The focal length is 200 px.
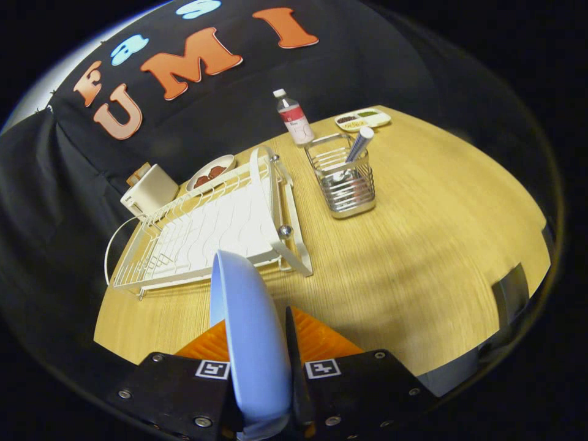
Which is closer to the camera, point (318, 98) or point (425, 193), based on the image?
point (425, 193)

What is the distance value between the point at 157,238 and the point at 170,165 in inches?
19.77

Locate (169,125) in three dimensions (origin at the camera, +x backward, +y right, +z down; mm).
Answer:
(-613, -487, -456)

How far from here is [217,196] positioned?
0.482 metres

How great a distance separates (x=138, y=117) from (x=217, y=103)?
1.197 feet

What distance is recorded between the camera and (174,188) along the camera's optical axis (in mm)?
646

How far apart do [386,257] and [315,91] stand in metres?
0.708

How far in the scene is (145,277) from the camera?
35.4 cm

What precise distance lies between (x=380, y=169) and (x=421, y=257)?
204mm

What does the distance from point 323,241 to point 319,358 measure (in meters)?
0.200

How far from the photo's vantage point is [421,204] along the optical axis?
0.245 meters

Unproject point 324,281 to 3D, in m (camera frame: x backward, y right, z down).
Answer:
(-0.224, 0.038, 0.081)

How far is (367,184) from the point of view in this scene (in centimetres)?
24.7

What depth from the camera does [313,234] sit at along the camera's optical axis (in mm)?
283

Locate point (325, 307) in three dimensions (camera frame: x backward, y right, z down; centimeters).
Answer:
(-20.0, 3.7, 10.9)

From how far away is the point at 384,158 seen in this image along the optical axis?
0.348 m

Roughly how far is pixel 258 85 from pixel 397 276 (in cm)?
76.2

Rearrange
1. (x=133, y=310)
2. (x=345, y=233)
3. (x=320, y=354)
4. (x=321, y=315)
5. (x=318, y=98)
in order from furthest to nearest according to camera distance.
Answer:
1. (x=318, y=98)
2. (x=133, y=310)
3. (x=345, y=233)
4. (x=321, y=315)
5. (x=320, y=354)

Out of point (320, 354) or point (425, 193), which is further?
point (425, 193)

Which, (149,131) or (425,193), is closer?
(425,193)

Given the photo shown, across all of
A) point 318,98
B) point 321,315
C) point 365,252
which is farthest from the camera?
point 318,98

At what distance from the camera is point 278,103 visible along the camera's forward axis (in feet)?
1.374

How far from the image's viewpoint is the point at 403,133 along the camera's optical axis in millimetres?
388
